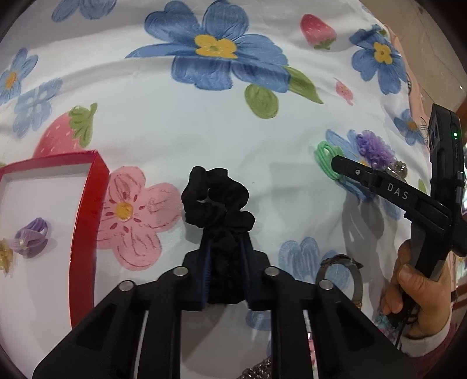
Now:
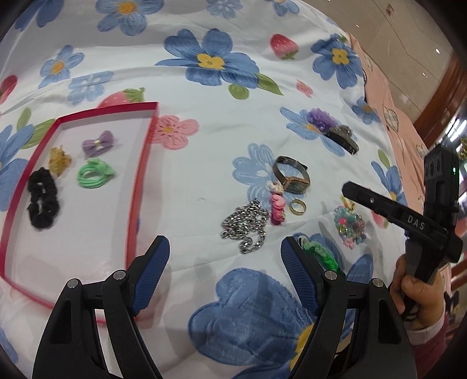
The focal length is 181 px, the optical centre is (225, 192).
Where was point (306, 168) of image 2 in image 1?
[361, 265]
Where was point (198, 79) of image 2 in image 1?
[191, 77]
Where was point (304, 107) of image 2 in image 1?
[351, 124]
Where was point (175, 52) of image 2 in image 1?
[161, 35]
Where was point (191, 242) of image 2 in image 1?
out of view
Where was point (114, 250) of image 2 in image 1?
out of view
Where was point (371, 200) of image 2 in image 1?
moved
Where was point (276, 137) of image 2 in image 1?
[328, 207]
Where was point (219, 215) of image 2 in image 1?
out of view
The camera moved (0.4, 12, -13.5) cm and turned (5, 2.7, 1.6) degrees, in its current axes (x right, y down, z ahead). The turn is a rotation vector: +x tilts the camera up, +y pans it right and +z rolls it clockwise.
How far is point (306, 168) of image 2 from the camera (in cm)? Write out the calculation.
In image 1: (361, 265)
Lens distortion: too large to triangulate
Depth by eye ~ 26.7 cm
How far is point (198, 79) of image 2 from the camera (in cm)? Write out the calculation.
In image 1: (191, 77)
Lens distortion: too large to triangulate
Depth by eye ~ 33.6 cm
